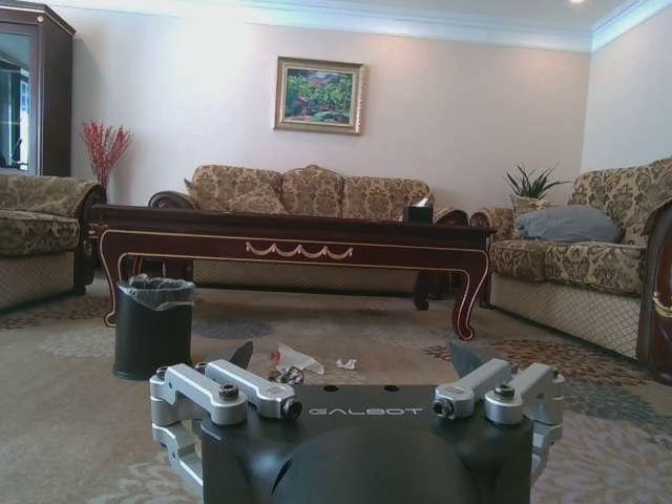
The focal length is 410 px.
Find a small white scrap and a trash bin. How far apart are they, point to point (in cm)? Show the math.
Small white scrap: pixel (351, 362), depth ≈ 136.6 cm
Trash bin: pixel (152, 335), depth ≈ 117.9 cm
Offset in the image plane ≈ 59.3 cm
Depth offset = 136.6 - 117.9 = 18.7 cm
Distance = sqrt(offset in the image plane^2 + depth offset^2) = sqrt(59.3^2 + 18.7^2) = 62.2 cm
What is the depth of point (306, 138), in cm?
379.0
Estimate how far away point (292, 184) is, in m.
3.532
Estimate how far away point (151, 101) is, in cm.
367.4
